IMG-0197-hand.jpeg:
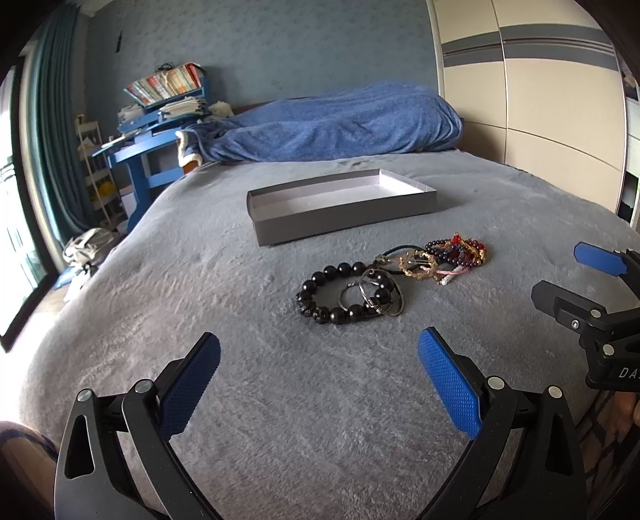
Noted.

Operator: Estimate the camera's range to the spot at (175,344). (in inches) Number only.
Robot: 7.2
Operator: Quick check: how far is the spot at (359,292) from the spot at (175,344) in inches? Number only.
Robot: 7.0
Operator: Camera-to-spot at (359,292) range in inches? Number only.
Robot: 9.0
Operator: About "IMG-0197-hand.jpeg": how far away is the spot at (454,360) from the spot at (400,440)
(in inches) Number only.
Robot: 2.6
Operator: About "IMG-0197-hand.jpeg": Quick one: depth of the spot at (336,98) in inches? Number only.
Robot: 45.4
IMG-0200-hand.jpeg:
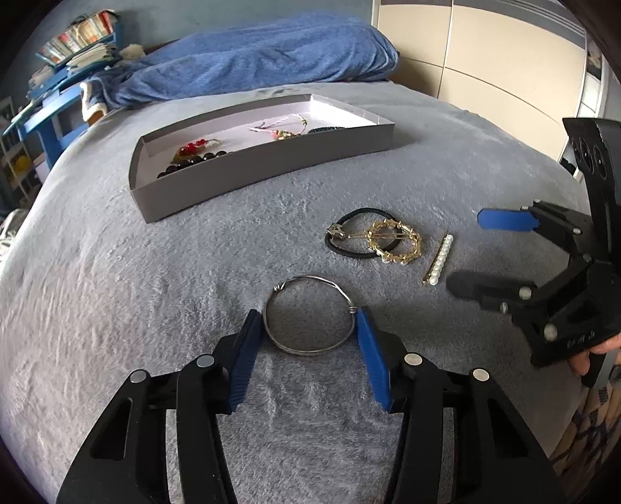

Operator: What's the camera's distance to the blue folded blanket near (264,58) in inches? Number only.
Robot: 27.2
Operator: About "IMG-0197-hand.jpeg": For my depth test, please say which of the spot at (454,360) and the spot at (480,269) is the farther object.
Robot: spot at (480,269)
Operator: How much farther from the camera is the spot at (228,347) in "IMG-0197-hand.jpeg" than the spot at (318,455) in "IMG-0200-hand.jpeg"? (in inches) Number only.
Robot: 4.2
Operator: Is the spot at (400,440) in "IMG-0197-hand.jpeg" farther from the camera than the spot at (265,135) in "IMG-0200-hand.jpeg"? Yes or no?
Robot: No
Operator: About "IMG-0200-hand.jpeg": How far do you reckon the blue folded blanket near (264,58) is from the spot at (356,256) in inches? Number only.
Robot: 38.5
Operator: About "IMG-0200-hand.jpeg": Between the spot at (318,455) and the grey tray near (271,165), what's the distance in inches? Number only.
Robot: 8.3
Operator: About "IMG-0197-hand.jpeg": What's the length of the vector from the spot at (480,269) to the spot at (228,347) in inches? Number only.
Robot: 10.4
